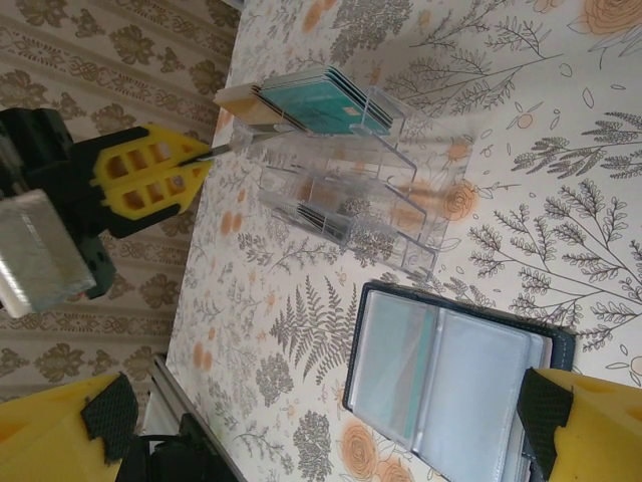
If we only count the gripper's forward direction, how far is the card holder at <437, 367> from the fingertips in m? A rough figure will do. Leave out the unit.
0.12
Quick one: lateral offset from the jaws to the card holder at <437, 367> in m? A rough figure will do.
right 0.07
